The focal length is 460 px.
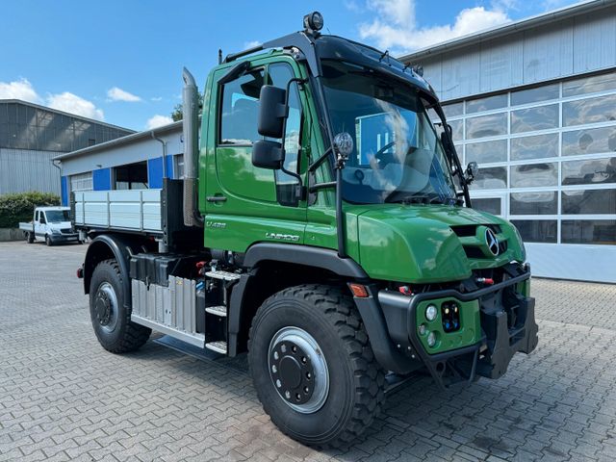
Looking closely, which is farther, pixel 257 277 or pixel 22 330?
pixel 22 330

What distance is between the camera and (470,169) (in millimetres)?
4520

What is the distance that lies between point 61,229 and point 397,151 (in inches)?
969

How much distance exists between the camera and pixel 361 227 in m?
2.88

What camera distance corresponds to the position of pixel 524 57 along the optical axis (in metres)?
10.5

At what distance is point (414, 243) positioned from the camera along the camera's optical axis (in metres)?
2.71

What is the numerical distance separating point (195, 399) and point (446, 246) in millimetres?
2677

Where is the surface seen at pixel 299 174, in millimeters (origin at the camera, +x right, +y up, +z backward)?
(-59, 407, -3293)

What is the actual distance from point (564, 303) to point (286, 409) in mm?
6680

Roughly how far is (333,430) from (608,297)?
763 cm

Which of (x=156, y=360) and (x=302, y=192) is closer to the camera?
(x=302, y=192)

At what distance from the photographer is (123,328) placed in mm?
5148

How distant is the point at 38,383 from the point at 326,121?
152 inches

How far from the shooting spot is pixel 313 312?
3.05 meters

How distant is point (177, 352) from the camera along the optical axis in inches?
214

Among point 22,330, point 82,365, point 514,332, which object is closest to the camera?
point 514,332

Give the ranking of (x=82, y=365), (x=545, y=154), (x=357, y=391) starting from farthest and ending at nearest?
1. (x=545, y=154)
2. (x=82, y=365)
3. (x=357, y=391)

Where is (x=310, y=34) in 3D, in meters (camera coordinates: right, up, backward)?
(0.02, 1.41, -3.27)

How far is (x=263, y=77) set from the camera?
11.8ft

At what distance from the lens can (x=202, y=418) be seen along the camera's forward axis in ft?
12.3

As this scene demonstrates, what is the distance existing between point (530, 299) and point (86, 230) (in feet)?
17.6

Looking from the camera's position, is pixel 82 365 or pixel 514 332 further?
pixel 82 365

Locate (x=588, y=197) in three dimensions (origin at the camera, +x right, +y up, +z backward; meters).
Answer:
(6.11, 0.72, -9.91)
